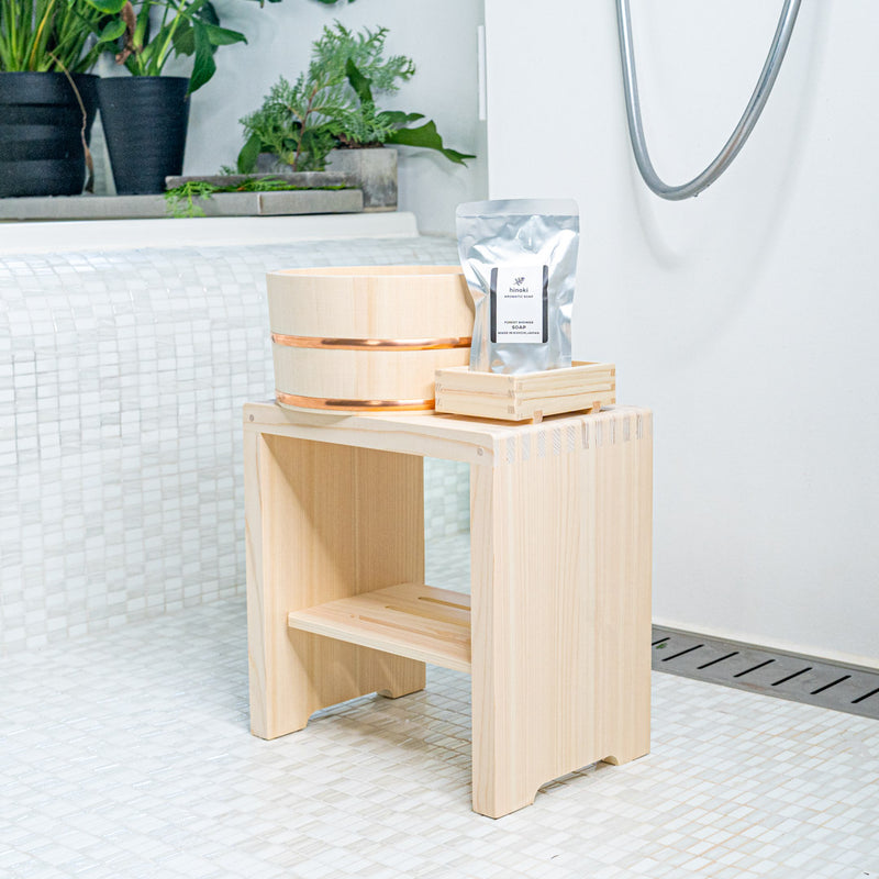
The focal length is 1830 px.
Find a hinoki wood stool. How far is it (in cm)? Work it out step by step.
Location: (518, 598)
Edge pixels: (247, 515), (649, 641)
Span in pixels = √((649 − 247)² + (641 − 515)²) = 421 px
Real span ≈ 41.4 cm
Depth = focal length × real span / span in pixels = 1830 × 41.4 / 421 = 180.0 cm
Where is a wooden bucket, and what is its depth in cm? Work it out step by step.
Location: (367, 334)
Edge pixels: (273, 347), (473, 321)
Span in pixels = √((473 − 273)² + (347 − 321)²) = 202 px
Real span ≈ 19.5 cm
Depth = focal length × real span / span in pixels = 1830 × 19.5 / 202 = 176.7 cm
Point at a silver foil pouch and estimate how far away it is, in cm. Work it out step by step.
Location: (520, 280)
Edge pixels: (518, 199), (522, 370)
Span in pixels = √((522 − 518)² + (370 − 199)²) = 171 px
Real span ≈ 16.4 cm
Depth = focal length × real span / span in pixels = 1830 × 16.4 / 171 = 175.5 cm
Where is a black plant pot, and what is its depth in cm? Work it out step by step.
Location: (144, 130)
Edge pixels: (143, 193), (145, 76)
Span in pixels = √((145 − 143)² + (193 − 76)²) = 117 px
Real span ≈ 18.1 cm
Depth = focal length × real span / span in pixels = 1830 × 18.1 / 117 = 283.1 cm
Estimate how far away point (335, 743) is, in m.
1.913
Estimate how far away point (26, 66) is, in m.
2.773
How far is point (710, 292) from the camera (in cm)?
216.9
